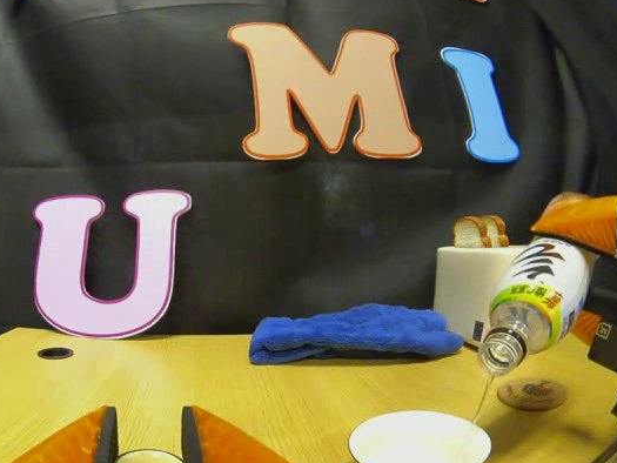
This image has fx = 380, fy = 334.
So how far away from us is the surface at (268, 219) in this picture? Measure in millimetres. ~663 mm.
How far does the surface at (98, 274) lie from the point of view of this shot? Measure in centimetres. ~55.8 cm.
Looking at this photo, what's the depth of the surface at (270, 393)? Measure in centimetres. ~37.5 cm.
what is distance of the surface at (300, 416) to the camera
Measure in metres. ~0.319 m.
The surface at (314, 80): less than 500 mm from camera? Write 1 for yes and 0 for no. 0
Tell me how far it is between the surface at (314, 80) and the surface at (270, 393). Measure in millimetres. ~598 mm.
